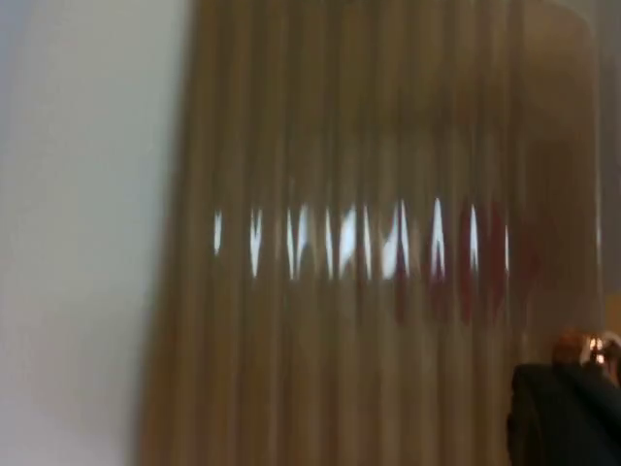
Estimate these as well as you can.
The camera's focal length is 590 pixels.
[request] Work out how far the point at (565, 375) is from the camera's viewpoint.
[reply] 11.1cm
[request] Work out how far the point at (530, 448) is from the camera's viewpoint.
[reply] 10.8cm
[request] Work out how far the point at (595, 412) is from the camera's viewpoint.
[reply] 9.6cm
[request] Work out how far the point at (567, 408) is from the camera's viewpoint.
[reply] 9.8cm
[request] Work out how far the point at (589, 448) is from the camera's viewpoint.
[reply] 8.6cm
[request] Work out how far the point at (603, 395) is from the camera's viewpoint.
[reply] 10.2cm
